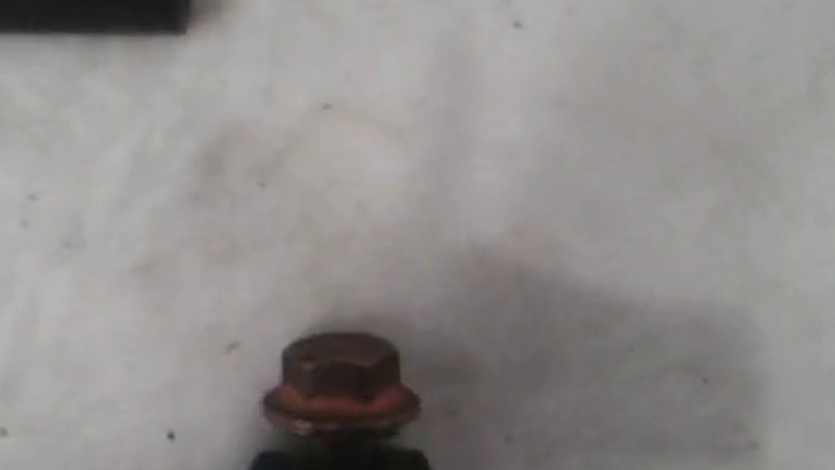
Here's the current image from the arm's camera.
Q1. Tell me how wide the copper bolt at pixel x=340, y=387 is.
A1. ~1.6 centimeters

